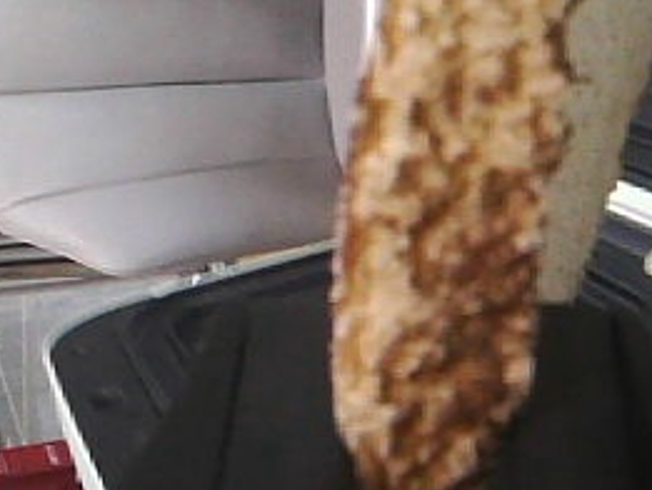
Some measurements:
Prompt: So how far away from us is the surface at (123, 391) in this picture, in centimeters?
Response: 32.7 centimeters, roughly.

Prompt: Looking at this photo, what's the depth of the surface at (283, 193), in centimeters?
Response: About 153.8 centimeters.

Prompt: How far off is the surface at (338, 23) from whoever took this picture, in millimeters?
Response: Roughly 1554 millimeters from the viewpoint.

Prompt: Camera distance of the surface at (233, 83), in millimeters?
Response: About 1592 millimeters from the camera.

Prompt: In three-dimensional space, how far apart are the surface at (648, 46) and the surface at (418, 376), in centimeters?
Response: Looks like 3.7 centimeters.

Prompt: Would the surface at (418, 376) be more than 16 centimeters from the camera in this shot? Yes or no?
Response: no

